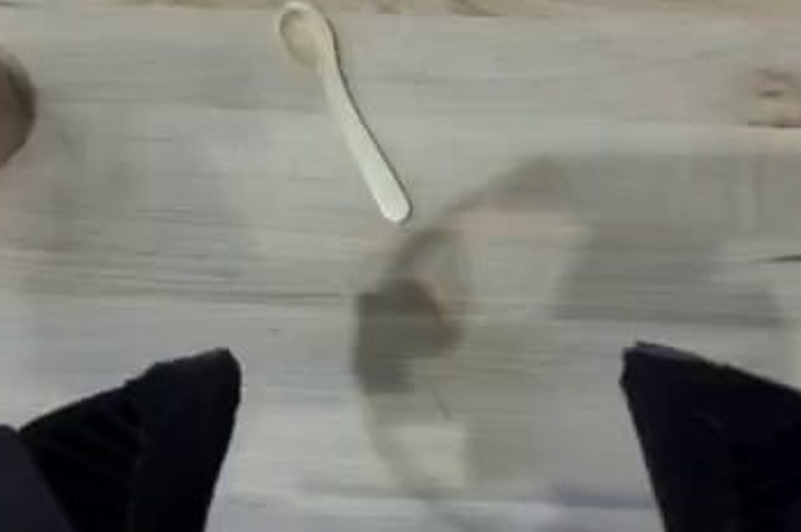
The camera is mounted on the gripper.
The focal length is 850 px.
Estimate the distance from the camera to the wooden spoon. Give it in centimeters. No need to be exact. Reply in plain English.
Somewhere near 39 centimetres.

